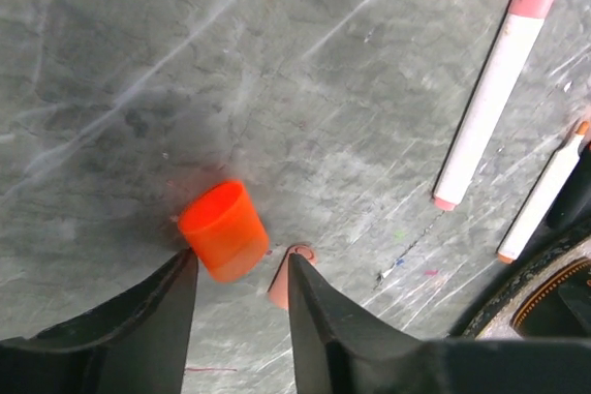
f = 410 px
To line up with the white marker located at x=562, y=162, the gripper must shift right.
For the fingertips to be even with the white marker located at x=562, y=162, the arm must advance 10 centimeters.
